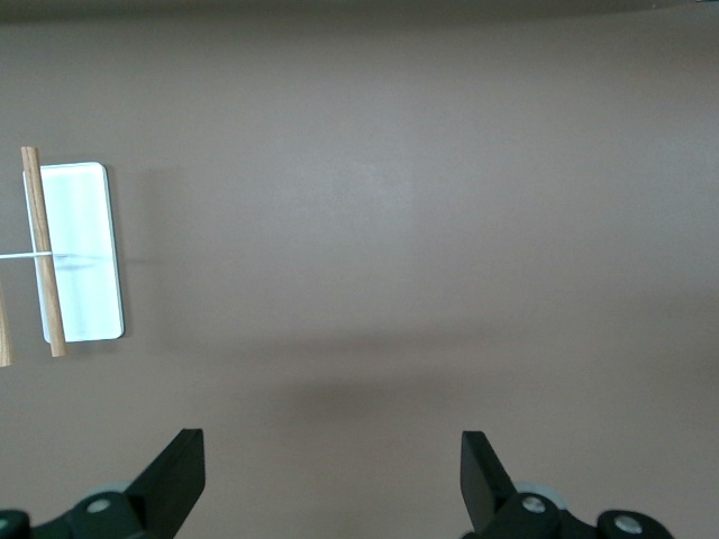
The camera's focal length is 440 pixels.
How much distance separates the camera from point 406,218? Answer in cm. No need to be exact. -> It's about 59 centimeters away.
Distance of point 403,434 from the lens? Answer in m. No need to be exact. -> 0.61 meters.
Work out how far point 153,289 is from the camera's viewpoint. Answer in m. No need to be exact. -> Maybe 0.60 meters.
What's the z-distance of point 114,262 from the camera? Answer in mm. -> Point 114,262 sits about 589 millimeters away.
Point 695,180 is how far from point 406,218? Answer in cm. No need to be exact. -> It's about 40 centimeters.
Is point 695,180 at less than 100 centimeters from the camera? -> yes
